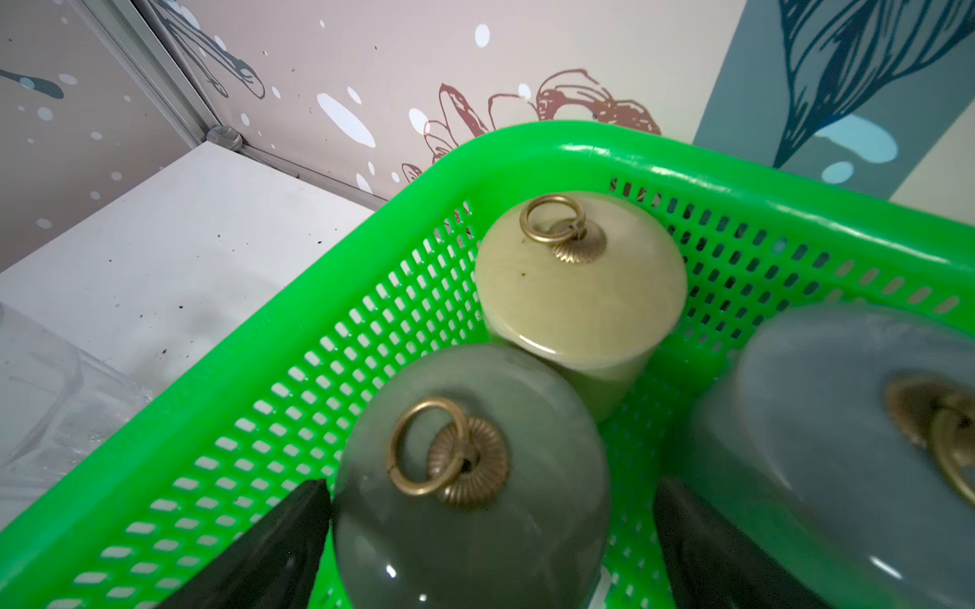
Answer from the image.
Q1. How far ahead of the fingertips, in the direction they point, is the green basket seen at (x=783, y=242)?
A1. 7.5 centimeters more.

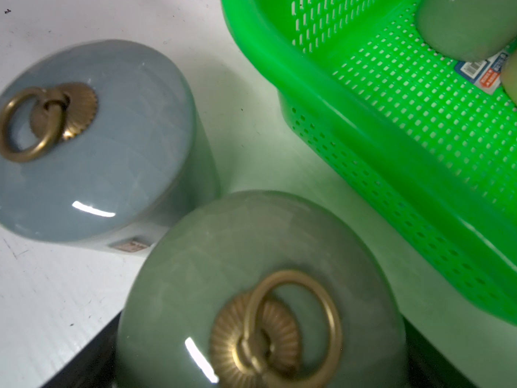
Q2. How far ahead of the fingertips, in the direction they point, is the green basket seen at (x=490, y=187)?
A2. 8.6 centimeters more.

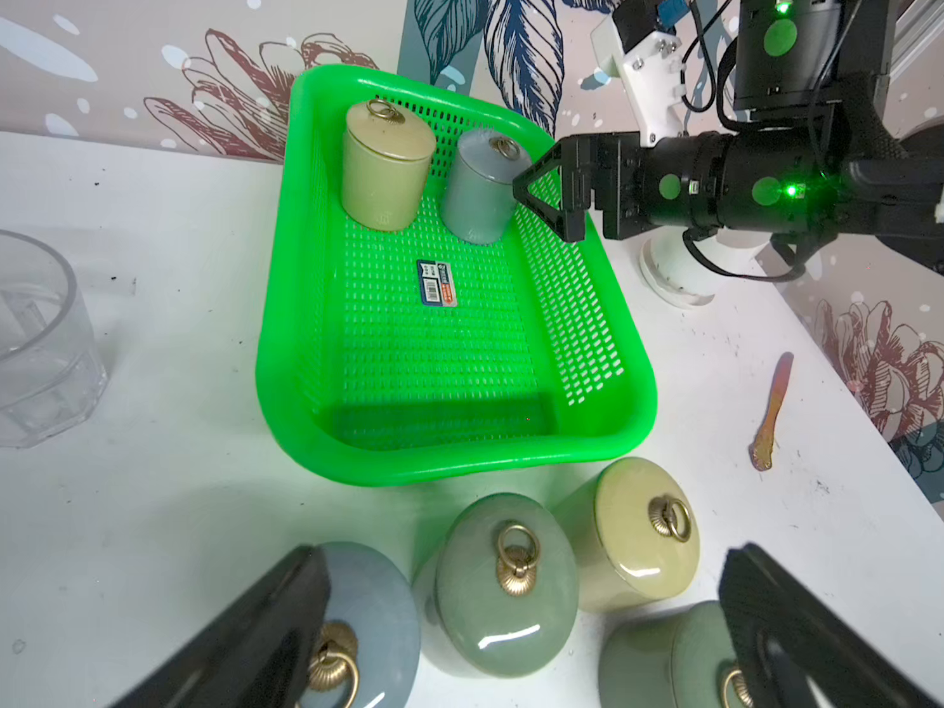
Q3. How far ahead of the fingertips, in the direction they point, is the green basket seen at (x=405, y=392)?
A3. 22.2 centimeters more.

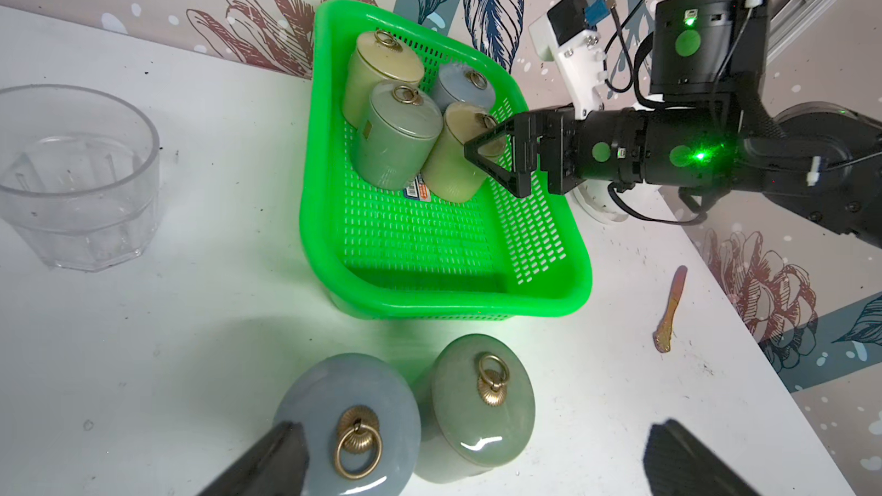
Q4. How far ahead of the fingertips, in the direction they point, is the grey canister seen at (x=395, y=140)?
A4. 30.0 centimeters more.

